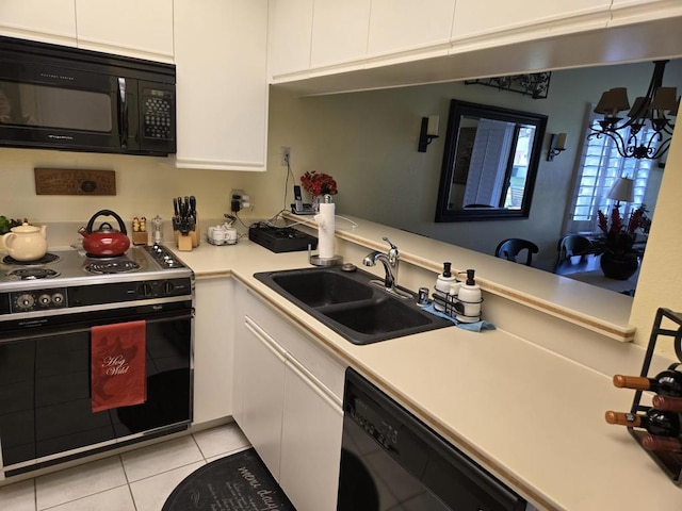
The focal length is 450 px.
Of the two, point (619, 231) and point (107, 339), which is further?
point (619, 231)

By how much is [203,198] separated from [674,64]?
4.54 metres

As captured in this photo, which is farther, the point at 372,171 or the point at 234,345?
the point at 372,171

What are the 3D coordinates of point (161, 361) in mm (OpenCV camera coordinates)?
(-803, 474, 2008)

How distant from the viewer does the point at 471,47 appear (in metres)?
1.33

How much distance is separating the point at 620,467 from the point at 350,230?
1.67 meters

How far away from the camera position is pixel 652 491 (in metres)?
0.82

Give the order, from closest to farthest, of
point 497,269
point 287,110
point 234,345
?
point 497,269
point 234,345
point 287,110

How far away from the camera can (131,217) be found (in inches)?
93.5

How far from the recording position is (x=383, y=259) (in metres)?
1.88

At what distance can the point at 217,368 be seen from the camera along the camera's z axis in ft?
7.22

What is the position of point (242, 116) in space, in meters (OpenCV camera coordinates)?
(-0.50, -0.71, 2.29)

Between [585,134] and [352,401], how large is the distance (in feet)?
13.4

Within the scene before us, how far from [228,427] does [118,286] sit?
1002 millimetres

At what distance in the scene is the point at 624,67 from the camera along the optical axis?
4.34 meters

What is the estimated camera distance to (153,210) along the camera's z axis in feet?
7.98

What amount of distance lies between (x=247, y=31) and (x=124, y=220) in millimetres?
1158

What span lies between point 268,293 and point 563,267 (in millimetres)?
2985

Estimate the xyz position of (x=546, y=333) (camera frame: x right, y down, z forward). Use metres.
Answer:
(0.65, 0.25, 1.42)

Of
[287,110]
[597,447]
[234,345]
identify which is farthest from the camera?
[287,110]

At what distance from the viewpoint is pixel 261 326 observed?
1.90 meters

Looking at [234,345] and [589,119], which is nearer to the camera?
[234,345]

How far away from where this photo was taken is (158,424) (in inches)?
81.9
